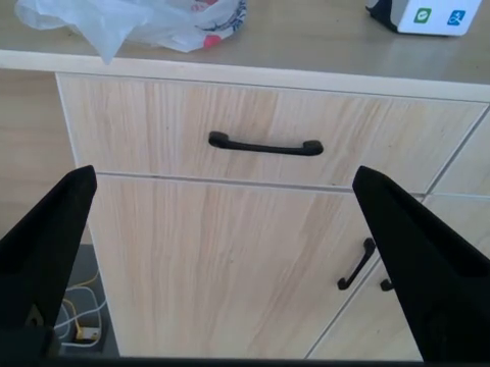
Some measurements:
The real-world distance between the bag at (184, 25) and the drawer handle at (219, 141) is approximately 12.2 cm.
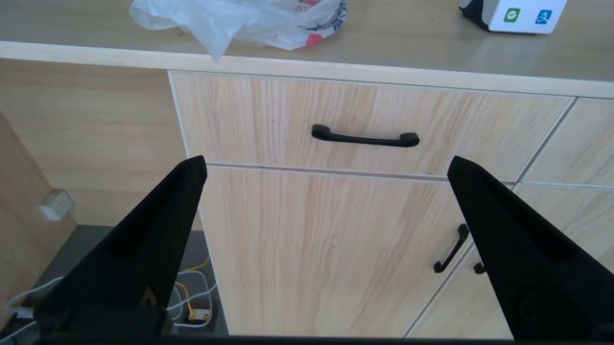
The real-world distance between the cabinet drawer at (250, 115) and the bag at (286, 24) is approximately 11.3 cm.
